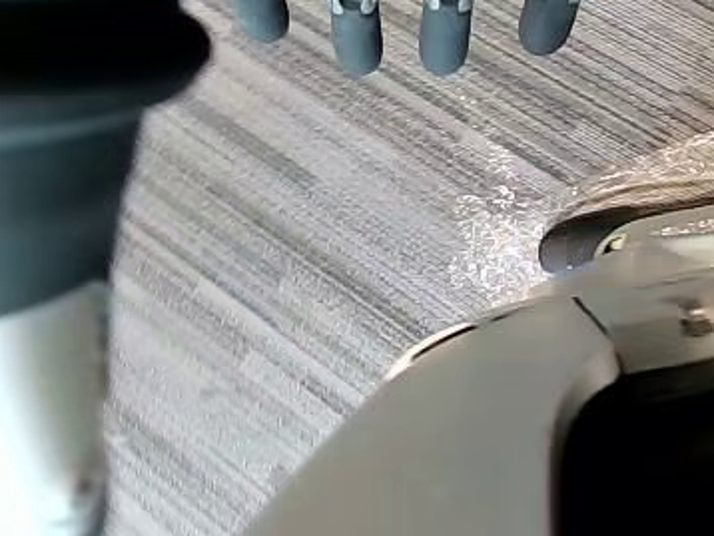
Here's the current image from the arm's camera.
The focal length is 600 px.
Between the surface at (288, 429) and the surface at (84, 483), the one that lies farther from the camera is the surface at (288, 429).
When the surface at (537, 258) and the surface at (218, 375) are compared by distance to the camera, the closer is the surface at (537, 258).
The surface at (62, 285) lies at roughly 0.086 meters from the camera.
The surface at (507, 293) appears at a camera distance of 0.584 meters.
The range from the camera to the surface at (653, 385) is 0.154 meters.
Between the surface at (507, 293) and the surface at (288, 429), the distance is 0.277 meters.
